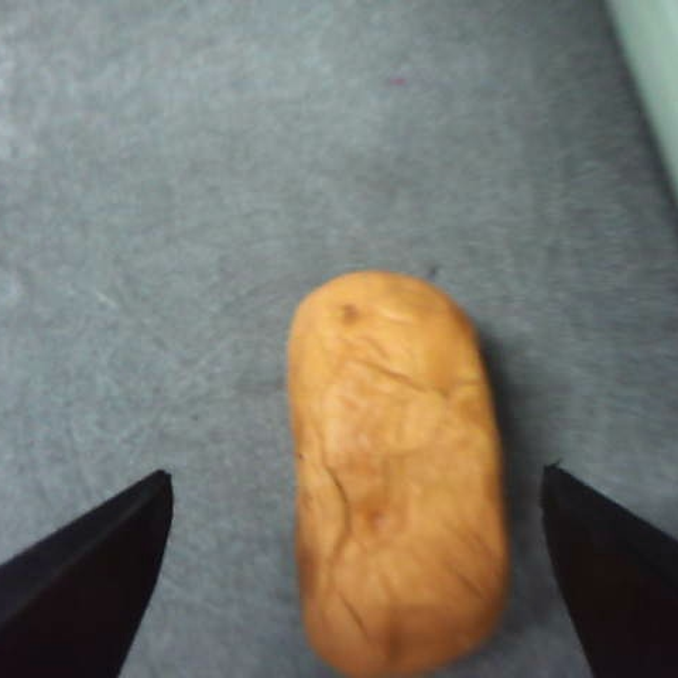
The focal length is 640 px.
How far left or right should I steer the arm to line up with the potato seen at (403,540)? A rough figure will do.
1 cm to the right.

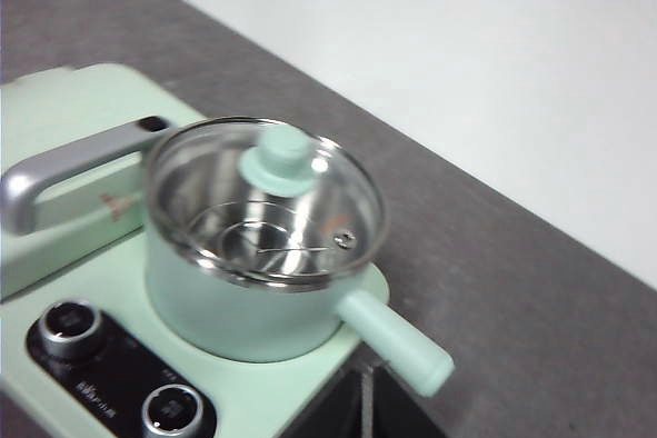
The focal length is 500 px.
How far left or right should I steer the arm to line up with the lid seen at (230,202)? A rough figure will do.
10 cm to the left.

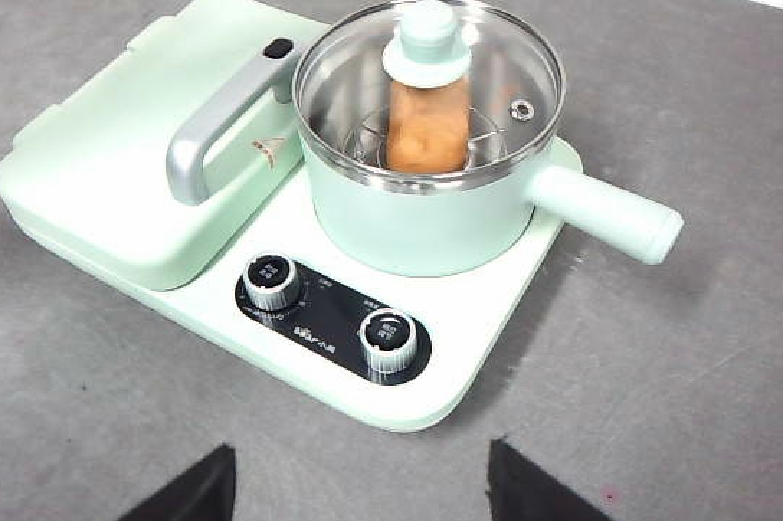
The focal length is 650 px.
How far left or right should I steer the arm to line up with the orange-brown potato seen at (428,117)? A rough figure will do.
4 cm to the right.

